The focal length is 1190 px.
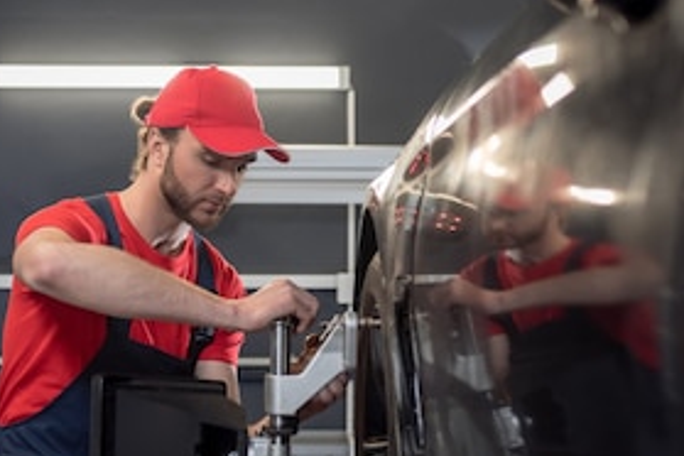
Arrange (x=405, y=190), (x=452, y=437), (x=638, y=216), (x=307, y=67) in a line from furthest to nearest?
(x=307, y=67) > (x=405, y=190) > (x=452, y=437) > (x=638, y=216)

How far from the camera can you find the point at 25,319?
2.49 m

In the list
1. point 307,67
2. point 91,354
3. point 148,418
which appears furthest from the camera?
point 307,67

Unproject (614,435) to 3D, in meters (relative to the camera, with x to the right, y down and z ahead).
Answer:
(0.18, 0.14, 0.79)

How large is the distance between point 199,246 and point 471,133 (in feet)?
5.21

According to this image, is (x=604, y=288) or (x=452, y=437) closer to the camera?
(x=604, y=288)

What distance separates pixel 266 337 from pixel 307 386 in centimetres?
199

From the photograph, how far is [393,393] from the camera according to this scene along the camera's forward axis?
181cm

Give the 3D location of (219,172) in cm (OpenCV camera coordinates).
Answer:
(-26, -12, 249)

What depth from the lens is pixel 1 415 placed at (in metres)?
2.52

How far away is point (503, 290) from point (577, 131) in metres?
0.24

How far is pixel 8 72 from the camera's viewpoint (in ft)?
14.3

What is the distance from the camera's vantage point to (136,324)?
2588 mm

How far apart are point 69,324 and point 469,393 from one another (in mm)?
1447

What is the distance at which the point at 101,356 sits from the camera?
253cm

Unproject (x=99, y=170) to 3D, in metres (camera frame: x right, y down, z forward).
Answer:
(-0.91, -0.22, 4.48)

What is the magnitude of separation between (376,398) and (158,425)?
403 mm

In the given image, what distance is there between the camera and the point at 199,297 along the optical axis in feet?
7.59

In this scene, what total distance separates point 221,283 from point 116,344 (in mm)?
389

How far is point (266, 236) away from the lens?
450cm

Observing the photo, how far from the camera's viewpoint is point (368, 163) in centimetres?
373

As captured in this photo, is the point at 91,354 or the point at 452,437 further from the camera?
the point at 91,354

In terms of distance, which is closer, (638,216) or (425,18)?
(638,216)
